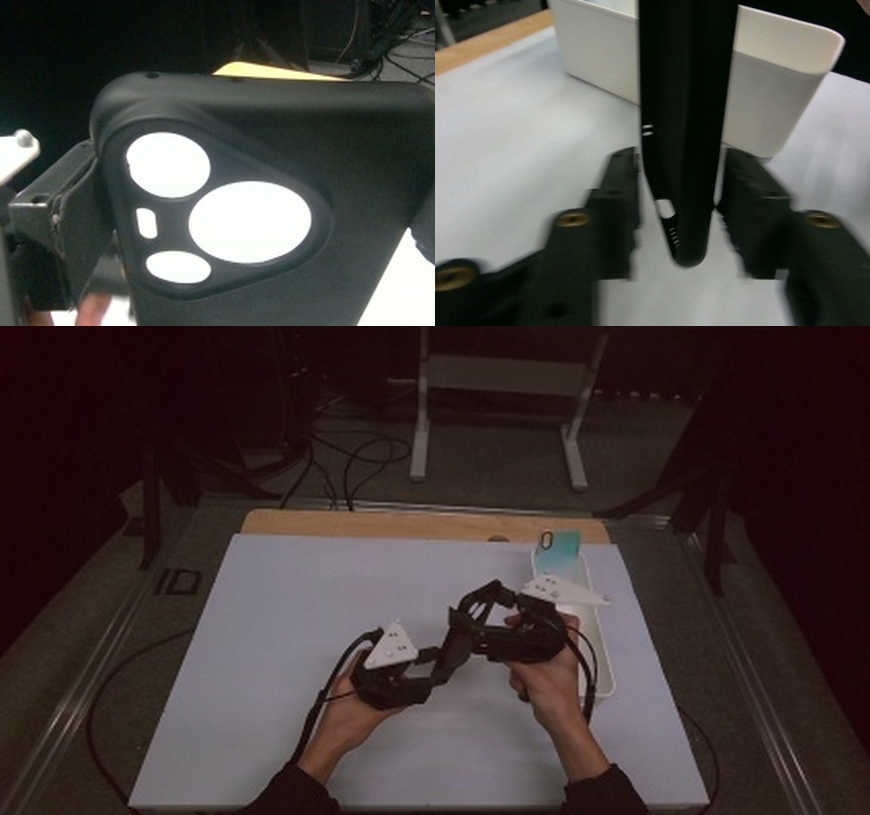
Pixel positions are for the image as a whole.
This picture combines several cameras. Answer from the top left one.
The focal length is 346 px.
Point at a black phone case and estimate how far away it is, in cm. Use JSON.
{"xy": [269, 207], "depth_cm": 8.0}
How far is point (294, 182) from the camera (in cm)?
7.6
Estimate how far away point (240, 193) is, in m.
0.078
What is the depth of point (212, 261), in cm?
8.8
